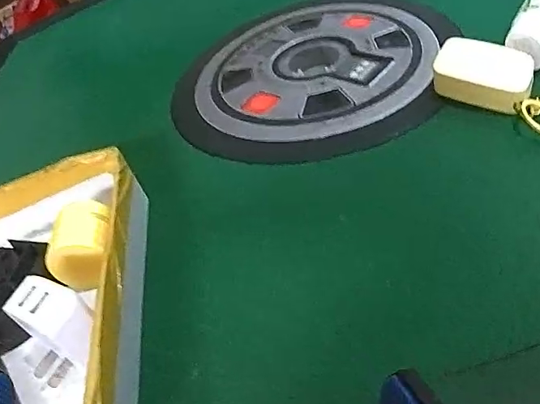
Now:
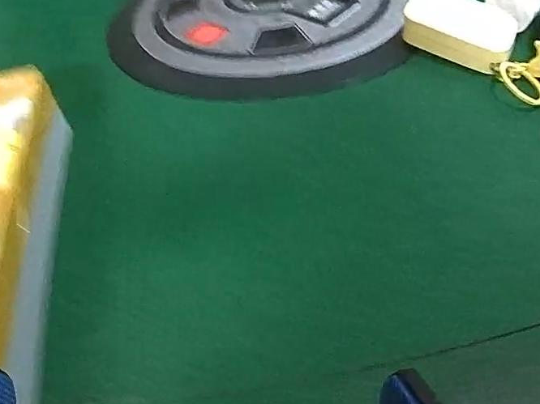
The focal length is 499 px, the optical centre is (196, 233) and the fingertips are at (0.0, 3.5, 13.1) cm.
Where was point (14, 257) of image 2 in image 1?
[113, 312]
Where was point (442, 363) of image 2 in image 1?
[476, 377]
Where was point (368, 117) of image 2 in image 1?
[407, 165]
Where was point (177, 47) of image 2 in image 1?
[236, 117]
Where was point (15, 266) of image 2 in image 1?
[115, 320]
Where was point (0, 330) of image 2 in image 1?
[106, 376]
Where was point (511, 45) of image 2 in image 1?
[530, 83]
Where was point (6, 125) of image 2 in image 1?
[89, 197]
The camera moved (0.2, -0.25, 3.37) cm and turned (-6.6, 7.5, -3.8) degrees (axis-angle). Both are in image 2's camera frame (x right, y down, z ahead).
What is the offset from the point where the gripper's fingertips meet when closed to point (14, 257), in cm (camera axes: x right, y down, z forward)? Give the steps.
Match in image 1: (113, 312)
Lens distortion: too large to triangulate
Depth ≈ 17.2 cm
Right of the camera ≈ -6.6 cm
Down from the camera ≈ 0.9 cm
Offset = (right, down, depth) - fingertips = (-6.6, 0.9, 17.2) - (0.0, 3.5, 13.1) = (-6.6, -2.6, 4.1) cm
Would closing now pinch that exact spot? no
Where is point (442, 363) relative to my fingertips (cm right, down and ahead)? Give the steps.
Match in image 1: (476, 377)
Lens distortion: too large to triangulate
Depth ≈ 14.9 cm
Right of the camera ≈ 8.3 cm
Down from the camera ≈ 4.4 cm
Offset = (right, down, depth) - fingertips = (8.3, 4.4, 14.9) - (0.0, 3.5, 13.1) = (8.3, 0.9, 1.8) cm
Would closing now pinch that exact spot? no
